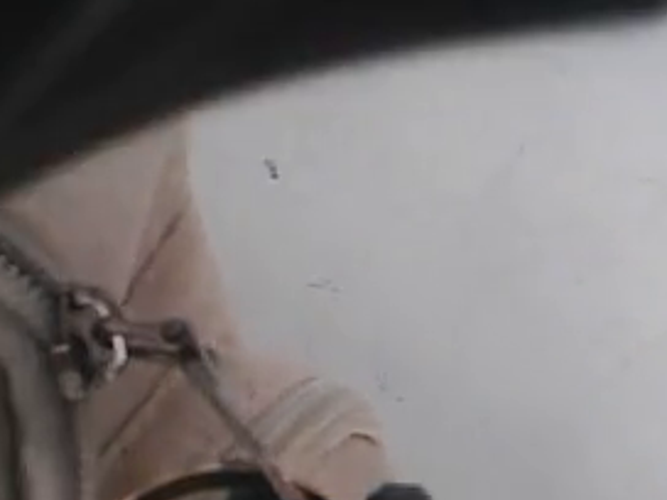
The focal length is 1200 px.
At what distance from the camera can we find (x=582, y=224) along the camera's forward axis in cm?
38.4

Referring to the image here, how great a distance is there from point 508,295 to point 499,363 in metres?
0.025

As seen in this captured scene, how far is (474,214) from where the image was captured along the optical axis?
37.9 centimetres

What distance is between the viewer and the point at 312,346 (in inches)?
13.29

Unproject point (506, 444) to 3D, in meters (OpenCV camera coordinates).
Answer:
(0.047, 0.053, 0.331)

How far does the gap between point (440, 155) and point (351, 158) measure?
30mm

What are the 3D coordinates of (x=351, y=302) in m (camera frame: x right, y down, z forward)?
(0.005, 0.015, 0.349)

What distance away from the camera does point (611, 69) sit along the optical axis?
16.97 inches

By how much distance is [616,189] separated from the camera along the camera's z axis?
0.396 metres

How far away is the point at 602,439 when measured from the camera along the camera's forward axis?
33.7 centimetres

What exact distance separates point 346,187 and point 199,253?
2.26 inches

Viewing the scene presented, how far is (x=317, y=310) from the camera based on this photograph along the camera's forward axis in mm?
346

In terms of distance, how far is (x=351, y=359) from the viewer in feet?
1.108

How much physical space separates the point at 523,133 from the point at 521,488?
0.431 feet

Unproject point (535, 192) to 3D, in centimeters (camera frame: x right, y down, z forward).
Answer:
(6.5, -1.9, 38.9)

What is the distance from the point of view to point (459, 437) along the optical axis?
0.329 metres
